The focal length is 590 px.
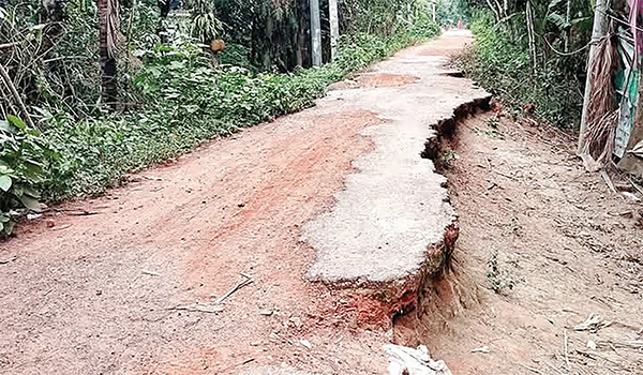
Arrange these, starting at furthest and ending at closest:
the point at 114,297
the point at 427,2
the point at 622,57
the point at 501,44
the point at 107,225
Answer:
the point at 427,2 → the point at 501,44 → the point at 622,57 → the point at 107,225 → the point at 114,297

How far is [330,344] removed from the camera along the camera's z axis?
224 centimetres

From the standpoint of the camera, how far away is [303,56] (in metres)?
11.6

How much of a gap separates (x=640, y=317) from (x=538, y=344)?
1.01m

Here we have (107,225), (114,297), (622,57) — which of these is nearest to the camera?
(114,297)

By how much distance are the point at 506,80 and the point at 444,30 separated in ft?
62.5

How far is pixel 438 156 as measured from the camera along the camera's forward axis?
17.1 feet

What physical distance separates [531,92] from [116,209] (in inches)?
257

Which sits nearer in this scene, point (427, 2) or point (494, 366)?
point (494, 366)

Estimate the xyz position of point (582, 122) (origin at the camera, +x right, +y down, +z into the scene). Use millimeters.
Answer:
(2835, -704, 6379)

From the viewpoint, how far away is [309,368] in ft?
6.77

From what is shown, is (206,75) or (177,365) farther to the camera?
(206,75)

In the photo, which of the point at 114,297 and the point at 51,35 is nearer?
the point at 114,297

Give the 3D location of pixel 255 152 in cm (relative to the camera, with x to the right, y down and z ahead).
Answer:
(-55, -29, 493)

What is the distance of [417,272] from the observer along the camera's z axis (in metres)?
2.63

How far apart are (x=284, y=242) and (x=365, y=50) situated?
8.57 m

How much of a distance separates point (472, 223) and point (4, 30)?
4587mm

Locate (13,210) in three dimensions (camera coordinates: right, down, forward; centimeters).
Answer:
(-187, 14, 355)

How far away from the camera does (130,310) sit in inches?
95.7

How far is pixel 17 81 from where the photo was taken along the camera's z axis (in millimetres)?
5297

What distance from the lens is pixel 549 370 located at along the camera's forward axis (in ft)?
9.27

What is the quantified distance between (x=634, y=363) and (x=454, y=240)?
1.13m

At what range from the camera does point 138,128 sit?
5539 millimetres
